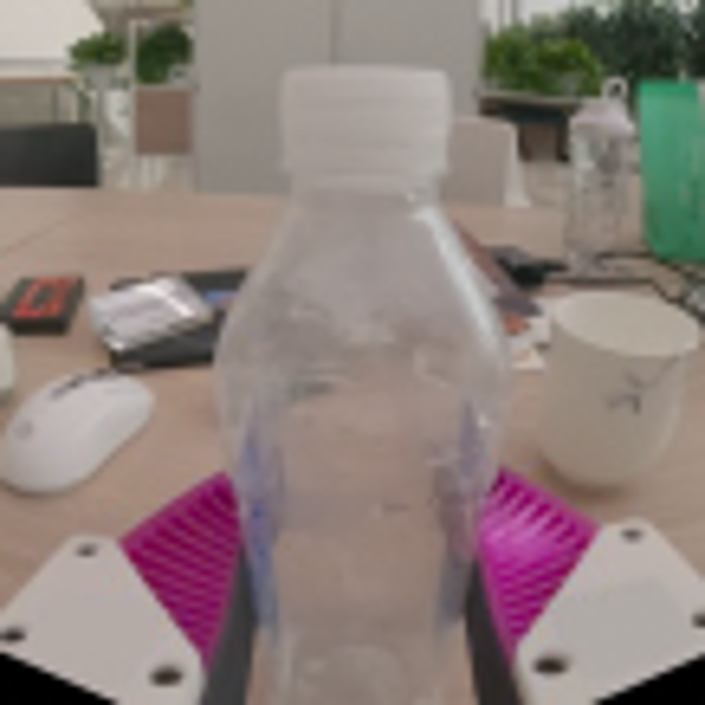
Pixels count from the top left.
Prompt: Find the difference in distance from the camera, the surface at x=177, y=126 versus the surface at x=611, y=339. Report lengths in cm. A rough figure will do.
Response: 261 centimeters

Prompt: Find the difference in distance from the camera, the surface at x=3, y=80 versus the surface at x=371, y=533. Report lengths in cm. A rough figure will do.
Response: 315 centimeters

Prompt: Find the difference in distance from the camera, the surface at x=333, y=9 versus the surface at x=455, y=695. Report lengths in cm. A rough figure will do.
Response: 237 centimeters

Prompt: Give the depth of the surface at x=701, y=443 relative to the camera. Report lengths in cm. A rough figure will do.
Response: 33 centimeters

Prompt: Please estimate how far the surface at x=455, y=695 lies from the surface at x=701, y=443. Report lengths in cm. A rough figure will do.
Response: 25 centimeters

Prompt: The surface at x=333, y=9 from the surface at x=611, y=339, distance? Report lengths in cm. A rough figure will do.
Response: 289 centimeters

